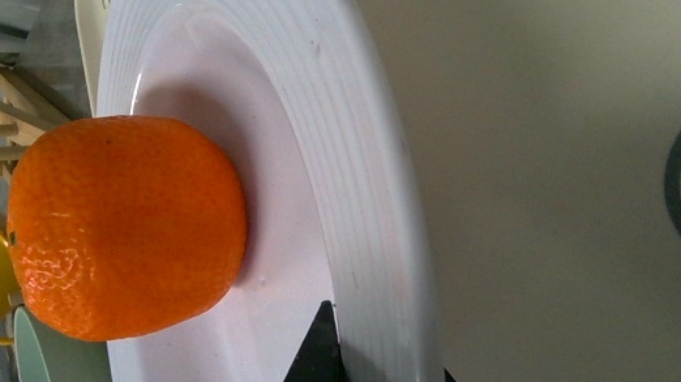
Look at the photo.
Question: Relative to the photo, should the orange at pixel (125, 227) be pushed down or up so it arrives at the plate at pixel (286, 99)?
Answer: up

Question: Camera stays still; the orange at pixel (125, 227) moves. Right or left to be horizontally centred?
Answer: right

Question: would the orange at pixel (125, 227) travel farther from the camera or closer to it on its way to the plate at pixel (286, 99)?
Answer: closer

Question: Which way must the plate at pixel (286, 99) move to reach the orange at pixel (125, 227), left or right?
Answer: left

Question: In the robot's view, is the orange at pixel (125, 227) wider than 10 centimetres?
Answer: no

